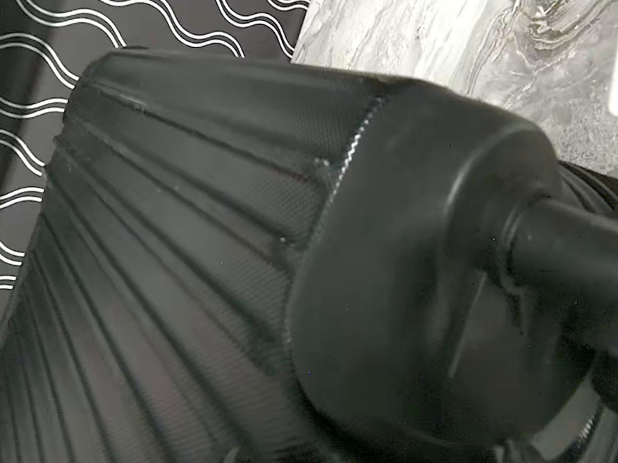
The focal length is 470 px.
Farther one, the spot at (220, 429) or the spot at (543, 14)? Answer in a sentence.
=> The spot at (543, 14), it's more distant.
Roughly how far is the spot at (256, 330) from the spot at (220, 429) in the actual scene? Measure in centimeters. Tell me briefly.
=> Looks like 2.4 cm.
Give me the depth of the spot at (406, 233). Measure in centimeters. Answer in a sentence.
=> Its depth is about 9.6 cm.
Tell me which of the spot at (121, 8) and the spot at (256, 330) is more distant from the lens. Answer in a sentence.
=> The spot at (121, 8) is more distant.
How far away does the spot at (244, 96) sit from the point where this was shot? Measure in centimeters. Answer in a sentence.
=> It's about 14.8 cm away.
